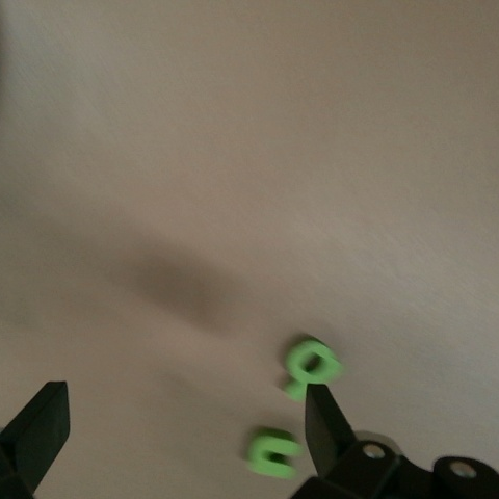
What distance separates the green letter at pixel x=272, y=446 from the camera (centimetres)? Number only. 21.7
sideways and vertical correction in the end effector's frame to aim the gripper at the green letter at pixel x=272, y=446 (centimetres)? 4.3 to the right, then 4.6 down
